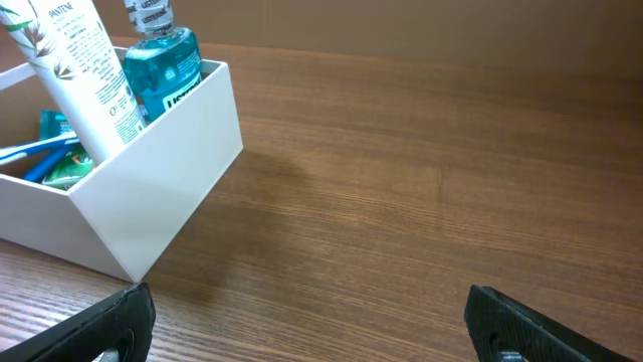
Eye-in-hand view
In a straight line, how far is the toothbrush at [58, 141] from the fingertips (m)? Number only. 0.306
